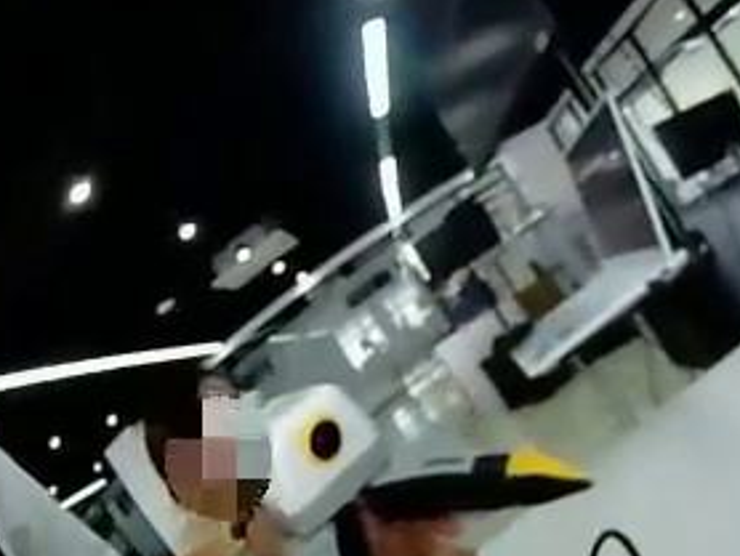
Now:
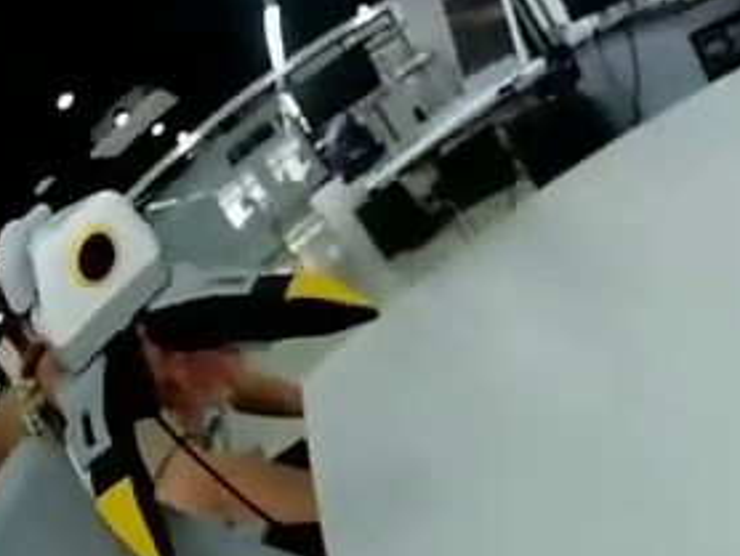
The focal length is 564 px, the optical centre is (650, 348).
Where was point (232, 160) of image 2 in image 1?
[351, 303]
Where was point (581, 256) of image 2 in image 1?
out of view
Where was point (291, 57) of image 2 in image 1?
[407, 207]
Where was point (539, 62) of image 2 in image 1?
[681, 253]
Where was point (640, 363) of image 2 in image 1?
out of view
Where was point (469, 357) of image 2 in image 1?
[658, 551]
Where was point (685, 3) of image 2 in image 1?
out of view
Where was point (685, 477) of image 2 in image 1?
out of view
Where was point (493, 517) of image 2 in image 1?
out of view
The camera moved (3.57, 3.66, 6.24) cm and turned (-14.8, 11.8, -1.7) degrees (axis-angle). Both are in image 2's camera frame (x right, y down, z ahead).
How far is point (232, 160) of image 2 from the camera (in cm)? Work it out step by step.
Same point in image 1: (351, 303)
Lens distortion: too large to triangulate
Depth: about 386.9 cm
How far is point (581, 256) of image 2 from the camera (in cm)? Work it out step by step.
Same point in image 1: out of view, so can't triangulate
Depth: about 39.7 cm
